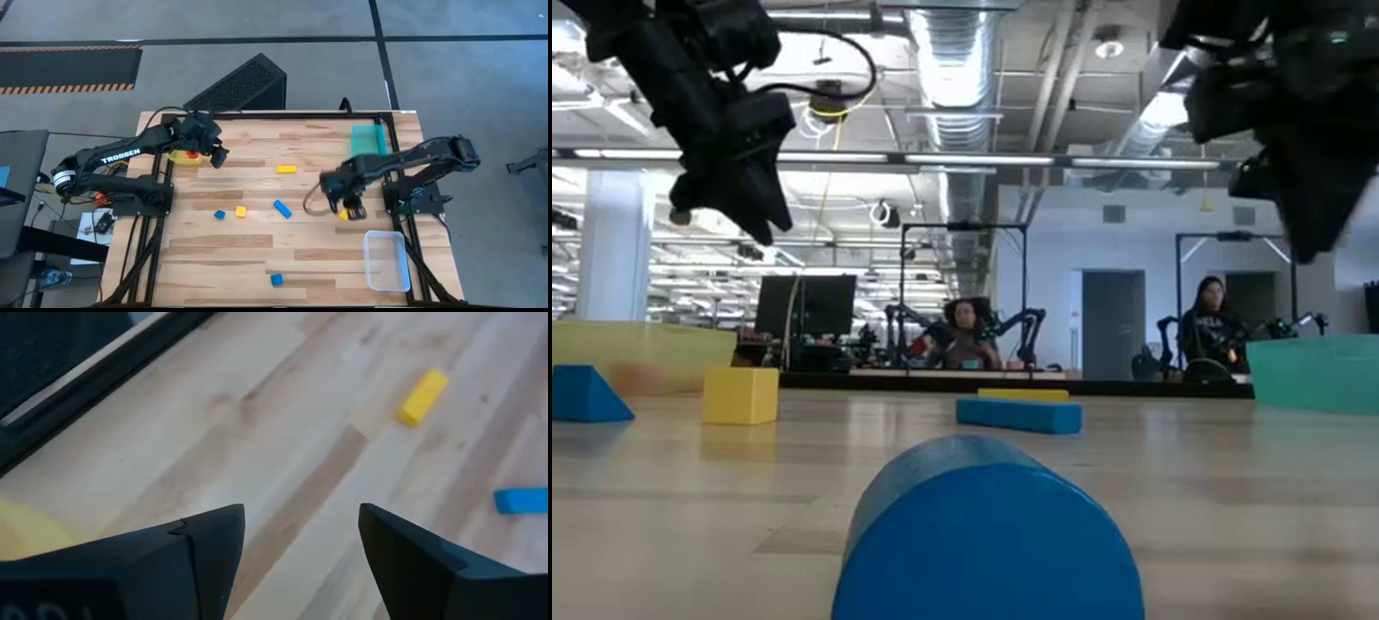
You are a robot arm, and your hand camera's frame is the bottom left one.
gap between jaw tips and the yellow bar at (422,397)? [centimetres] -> 26.5 centimetres
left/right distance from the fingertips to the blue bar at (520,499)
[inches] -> right by 9.5 inches
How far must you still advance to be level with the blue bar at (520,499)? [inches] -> 6.3 inches
